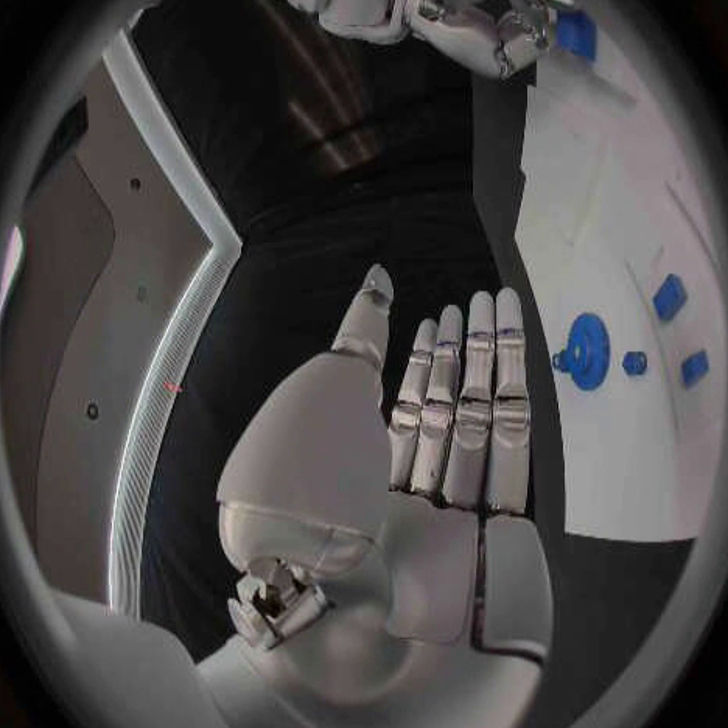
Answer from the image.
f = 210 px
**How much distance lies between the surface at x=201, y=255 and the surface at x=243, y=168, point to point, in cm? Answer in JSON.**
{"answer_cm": 59.3}

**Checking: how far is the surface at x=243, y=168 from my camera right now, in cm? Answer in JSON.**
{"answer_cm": 108.7}

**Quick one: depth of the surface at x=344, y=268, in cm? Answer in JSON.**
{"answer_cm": 103.9}

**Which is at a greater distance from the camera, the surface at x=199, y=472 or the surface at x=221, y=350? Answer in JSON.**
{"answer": "surface at x=221, y=350"}

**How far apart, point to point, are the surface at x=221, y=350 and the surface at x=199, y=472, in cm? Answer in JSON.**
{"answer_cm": 59.0}

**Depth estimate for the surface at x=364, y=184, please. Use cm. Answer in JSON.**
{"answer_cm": 112.0}

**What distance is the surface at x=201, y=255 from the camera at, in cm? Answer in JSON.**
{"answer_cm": 122.7}

